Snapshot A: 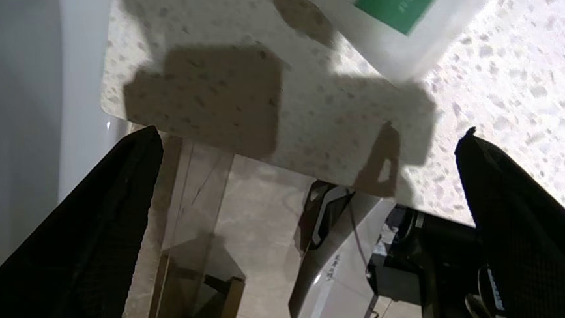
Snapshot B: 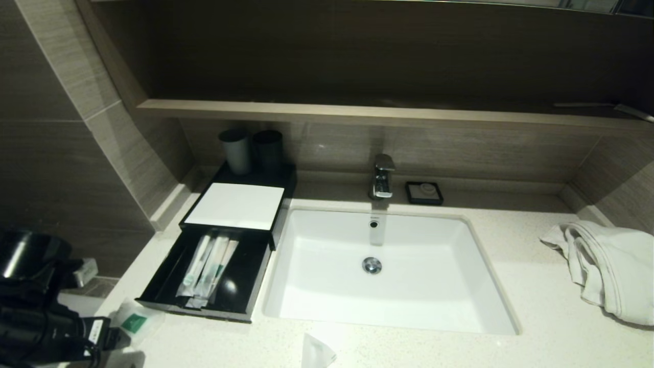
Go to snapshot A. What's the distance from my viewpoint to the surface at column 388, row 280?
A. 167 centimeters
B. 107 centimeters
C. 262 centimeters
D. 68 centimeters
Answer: B
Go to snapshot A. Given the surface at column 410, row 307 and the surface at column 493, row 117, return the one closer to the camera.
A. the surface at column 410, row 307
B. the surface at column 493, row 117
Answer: B
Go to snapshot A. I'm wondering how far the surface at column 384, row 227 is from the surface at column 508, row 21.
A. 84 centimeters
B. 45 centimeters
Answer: A
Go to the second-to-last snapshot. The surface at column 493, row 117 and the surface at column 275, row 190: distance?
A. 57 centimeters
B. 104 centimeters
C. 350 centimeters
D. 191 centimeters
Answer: B
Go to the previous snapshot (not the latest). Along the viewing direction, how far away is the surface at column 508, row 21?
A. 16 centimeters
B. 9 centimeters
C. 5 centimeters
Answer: A
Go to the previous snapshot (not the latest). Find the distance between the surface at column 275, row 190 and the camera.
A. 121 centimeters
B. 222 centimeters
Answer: A
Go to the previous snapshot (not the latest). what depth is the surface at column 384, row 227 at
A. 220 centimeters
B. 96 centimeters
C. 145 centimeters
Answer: B
